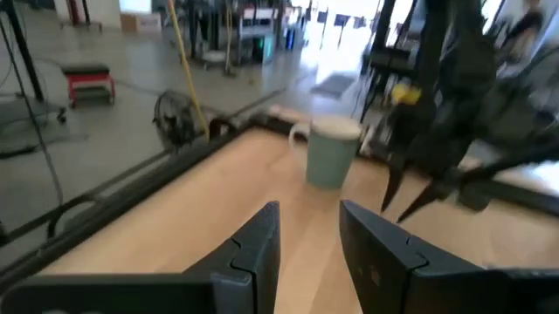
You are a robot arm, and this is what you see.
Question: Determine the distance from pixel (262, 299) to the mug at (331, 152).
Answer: About 17.5 inches.

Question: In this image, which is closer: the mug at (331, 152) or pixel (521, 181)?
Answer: The mug at (331, 152) sits closer.

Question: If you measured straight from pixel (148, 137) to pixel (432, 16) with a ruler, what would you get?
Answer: Roughly 94.7 inches.

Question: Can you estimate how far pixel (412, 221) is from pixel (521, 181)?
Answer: Close to 13.4 inches.

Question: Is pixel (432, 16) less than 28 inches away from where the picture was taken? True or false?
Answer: true

